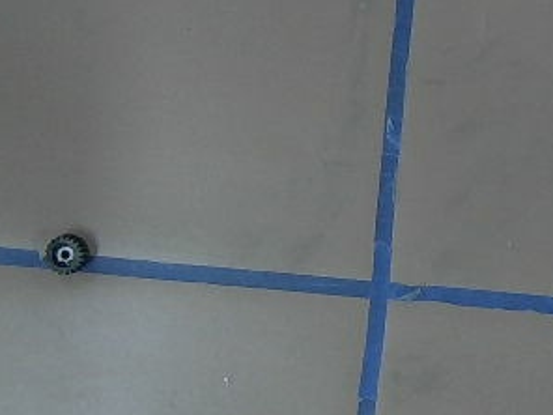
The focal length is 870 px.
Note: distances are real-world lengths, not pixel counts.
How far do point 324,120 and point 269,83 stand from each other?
37 millimetres

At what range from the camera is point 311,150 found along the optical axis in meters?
0.49

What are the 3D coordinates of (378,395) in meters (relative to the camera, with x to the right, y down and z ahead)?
(0.057, 0.106, 0.490)

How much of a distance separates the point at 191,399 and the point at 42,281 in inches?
4.16

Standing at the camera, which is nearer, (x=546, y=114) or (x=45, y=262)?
(x=546, y=114)

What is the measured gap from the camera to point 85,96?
503mm

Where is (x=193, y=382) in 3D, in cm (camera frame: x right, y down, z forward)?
(-4.6, 9.8, 50.1)

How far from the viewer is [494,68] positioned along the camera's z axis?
0.48 meters

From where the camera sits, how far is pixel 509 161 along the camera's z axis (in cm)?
47.8

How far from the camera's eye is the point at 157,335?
503mm

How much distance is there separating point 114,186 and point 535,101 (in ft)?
0.79

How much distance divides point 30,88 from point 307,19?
0.518ft

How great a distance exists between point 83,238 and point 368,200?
0.526 feet

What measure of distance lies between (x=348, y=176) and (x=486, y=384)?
14.1 centimetres

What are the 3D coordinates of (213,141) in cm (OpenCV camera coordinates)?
(-3.4, -3.7, 49.6)

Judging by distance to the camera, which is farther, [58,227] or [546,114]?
[58,227]

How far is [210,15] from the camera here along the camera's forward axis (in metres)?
0.49

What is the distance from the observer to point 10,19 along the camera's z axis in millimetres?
507

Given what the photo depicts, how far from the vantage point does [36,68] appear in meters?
0.51

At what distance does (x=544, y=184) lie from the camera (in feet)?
1.56
